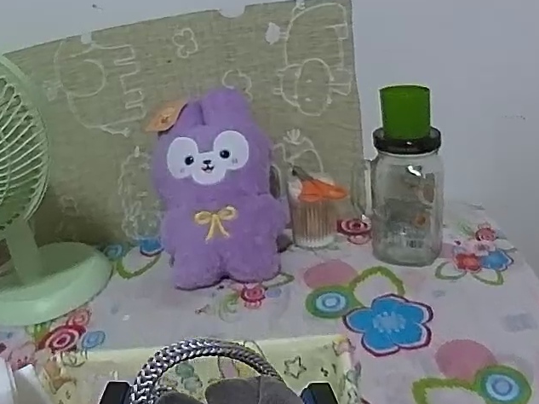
Query: If the green lid were in the middle of the frame, which direction, right or left, would the camera turn to put the purple plush toy there instead?
Result: left
Query: Which way, left or right in the image, would the purple plush toy be shoved if the green lid were pushed straight into it?
Result: left
Query: If you spun the picture half a turn, which of the purple plush toy or the green lid would sit higher in the frame?
Result: the purple plush toy
Query: If this photo were turned upside down, which would then appear higher in it: the green lid or the purple plush toy?
Result: the purple plush toy
